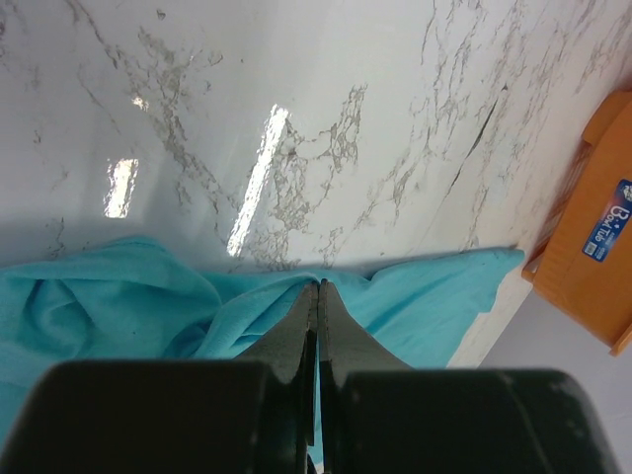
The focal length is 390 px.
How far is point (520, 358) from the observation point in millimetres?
826

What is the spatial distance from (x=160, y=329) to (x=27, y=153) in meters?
0.100

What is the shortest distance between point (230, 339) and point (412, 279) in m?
0.211

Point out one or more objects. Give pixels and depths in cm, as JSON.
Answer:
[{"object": "teal cloth", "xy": [118, 307], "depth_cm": 17.1}]

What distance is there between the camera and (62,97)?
5.21 inches

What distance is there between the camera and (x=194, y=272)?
19.7cm

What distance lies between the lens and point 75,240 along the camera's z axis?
161 millimetres

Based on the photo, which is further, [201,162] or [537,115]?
[537,115]

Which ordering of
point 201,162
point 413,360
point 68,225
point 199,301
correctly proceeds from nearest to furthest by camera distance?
point 68,225 → point 201,162 → point 199,301 → point 413,360

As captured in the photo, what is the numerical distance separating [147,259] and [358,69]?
14.4 centimetres

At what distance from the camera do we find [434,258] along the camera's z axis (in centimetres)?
39.5

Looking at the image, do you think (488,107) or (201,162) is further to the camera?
(488,107)

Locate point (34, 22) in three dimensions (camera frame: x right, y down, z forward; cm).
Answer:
(-8.9, -6.7, 11.8)

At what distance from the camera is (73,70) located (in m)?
0.131

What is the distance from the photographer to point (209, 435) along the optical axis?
0.097ft

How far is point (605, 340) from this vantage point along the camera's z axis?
21.51 inches

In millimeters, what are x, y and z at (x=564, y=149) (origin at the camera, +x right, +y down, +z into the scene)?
(295, -108, 465)
